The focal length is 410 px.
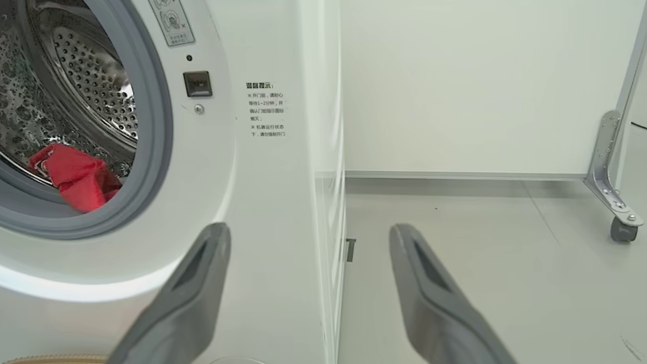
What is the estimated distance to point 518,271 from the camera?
824 mm

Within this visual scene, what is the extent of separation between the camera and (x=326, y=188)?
42.2cm

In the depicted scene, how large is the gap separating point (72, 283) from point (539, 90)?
0.923 m

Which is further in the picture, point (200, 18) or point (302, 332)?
point (302, 332)

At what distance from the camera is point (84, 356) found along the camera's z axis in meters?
0.476

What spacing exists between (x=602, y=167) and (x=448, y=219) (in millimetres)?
356

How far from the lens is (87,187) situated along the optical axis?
0.428 metres

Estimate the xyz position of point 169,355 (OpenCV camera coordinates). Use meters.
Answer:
(-0.028, 0.031, 0.070)

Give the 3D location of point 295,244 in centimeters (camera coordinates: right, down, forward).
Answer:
(-2.9, 5.9, 39.4)

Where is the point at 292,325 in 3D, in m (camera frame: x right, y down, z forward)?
(-0.037, 0.160, 0.448)

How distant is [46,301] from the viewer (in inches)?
17.81

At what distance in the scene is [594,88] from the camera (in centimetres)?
89.8

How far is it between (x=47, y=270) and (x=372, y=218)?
715 mm

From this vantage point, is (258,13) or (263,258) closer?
(258,13)

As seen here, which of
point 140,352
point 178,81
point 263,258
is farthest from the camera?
point 263,258

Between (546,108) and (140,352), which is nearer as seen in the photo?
(140,352)

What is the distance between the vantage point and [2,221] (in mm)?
426

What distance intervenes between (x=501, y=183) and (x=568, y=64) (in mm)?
355

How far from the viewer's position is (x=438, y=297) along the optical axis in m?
0.094

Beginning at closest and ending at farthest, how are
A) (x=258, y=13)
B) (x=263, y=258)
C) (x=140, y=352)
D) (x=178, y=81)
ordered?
(x=140, y=352) < (x=258, y=13) < (x=178, y=81) < (x=263, y=258)

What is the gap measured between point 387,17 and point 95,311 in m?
0.744

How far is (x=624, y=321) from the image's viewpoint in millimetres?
696

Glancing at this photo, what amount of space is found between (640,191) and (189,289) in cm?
128.6
